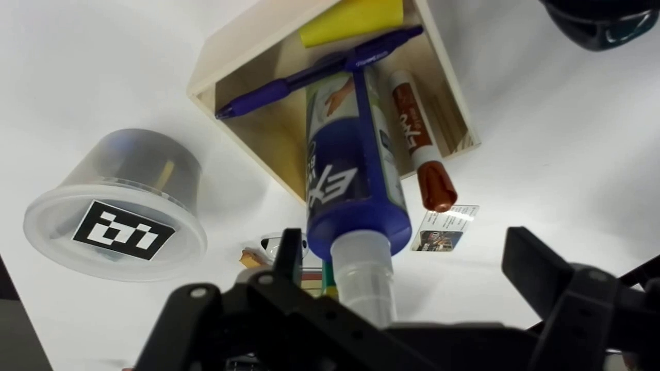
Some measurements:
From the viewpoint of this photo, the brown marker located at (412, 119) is 23.3cm away.
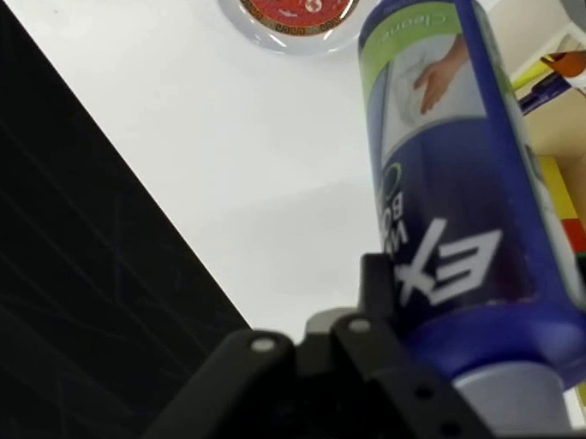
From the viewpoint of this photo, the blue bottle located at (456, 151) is 16.0cm away.
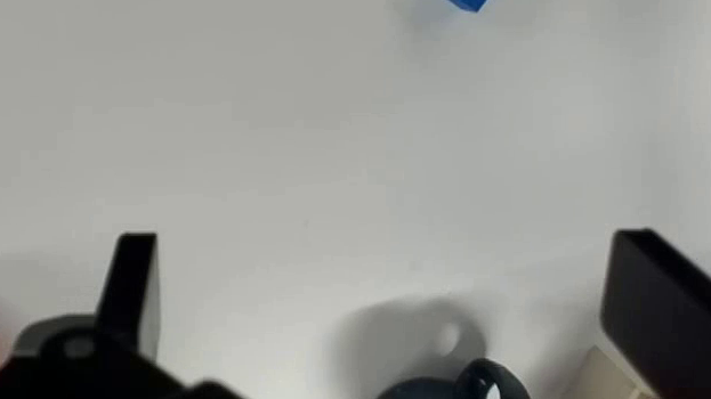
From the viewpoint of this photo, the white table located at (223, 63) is 53.7cm away.
